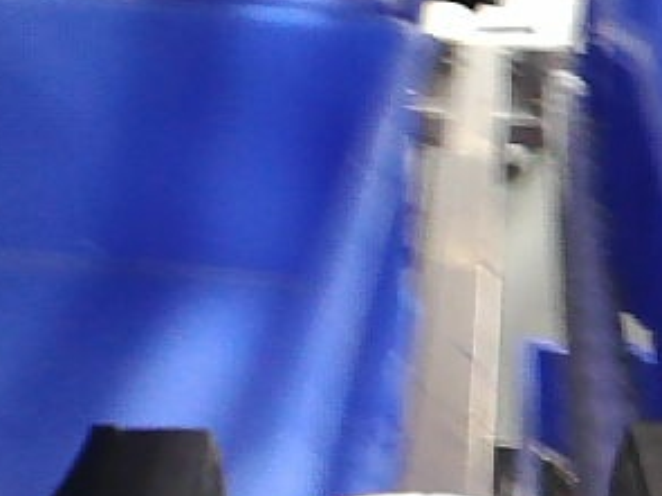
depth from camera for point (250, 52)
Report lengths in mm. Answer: 598 mm
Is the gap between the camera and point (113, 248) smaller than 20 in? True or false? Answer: false
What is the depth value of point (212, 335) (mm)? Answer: 597 mm
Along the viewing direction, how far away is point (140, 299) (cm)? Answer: 62.7 cm
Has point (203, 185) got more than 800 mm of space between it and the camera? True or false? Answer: false
